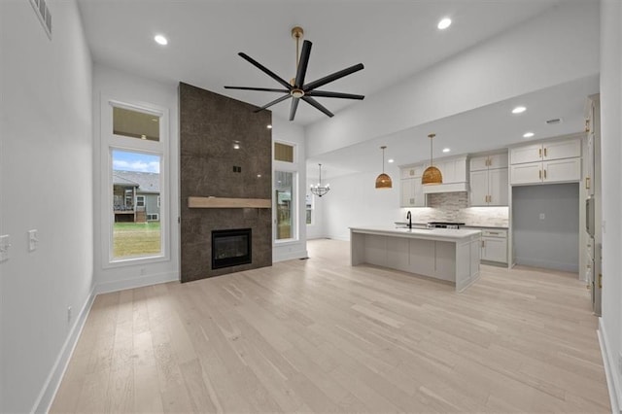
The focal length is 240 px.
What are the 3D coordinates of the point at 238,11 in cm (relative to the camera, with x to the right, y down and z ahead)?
(-84, -227, 272)

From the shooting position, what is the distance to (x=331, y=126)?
5.57m

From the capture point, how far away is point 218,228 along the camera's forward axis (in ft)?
15.5

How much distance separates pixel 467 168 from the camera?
6.06 m

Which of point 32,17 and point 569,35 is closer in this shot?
point 32,17

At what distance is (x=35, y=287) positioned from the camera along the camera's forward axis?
1.54 m

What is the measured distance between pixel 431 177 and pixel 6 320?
4.84 metres

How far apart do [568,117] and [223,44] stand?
524cm

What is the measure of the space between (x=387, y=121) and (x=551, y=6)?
2.24 meters

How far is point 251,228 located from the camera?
17.3 ft

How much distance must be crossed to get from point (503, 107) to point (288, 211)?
4710mm

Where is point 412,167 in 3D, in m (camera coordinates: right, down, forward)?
(3.13, -1.21, 7.25)

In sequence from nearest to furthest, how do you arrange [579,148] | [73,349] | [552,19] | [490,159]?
[73,349] < [552,19] < [579,148] < [490,159]

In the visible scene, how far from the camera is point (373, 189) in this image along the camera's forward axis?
9414 millimetres

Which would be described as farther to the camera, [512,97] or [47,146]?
[512,97]

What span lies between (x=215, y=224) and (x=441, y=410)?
431cm

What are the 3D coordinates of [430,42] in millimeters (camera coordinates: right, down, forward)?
(1595, -2207, 3148)

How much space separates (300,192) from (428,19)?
4.32m

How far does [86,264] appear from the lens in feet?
10.2

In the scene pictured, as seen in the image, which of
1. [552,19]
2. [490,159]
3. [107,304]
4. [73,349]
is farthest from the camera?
[490,159]

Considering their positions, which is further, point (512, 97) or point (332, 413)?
point (512, 97)

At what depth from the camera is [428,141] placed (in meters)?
4.91

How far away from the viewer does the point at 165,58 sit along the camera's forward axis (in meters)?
3.58
